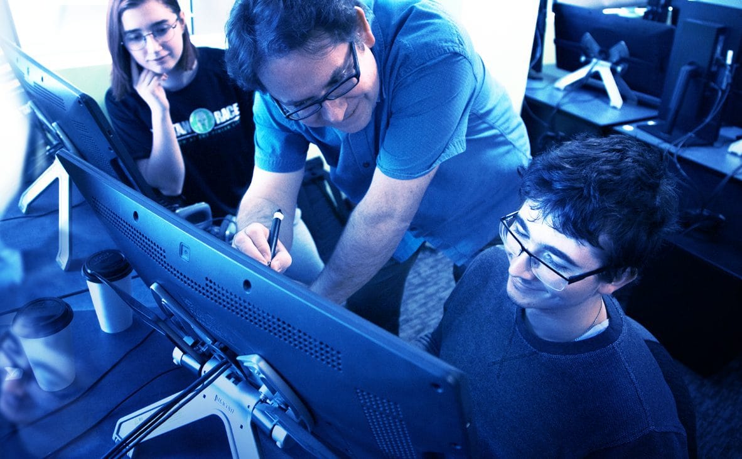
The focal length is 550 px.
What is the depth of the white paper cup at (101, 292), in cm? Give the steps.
Endpoints: (99, 251), (125, 330)
Physical size ≈ 16.5 cm
Size in pixels = √((125 - 99)² + (330 - 251)²) = 83 px
Distance = focal length · physical size / size in pixels = 550 · 16.5 / 83 = 109.3 cm
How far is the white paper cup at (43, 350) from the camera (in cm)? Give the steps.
Endpoints: (46, 297), (47, 392)
Physical size ≈ 16.4 cm
Size in pixels = √((47 - 46)² + (392 - 297)²) = 95 px
Distance = focal length · physical size / size in pixels = 550 · 16.4 / 95 = 94.9 cm
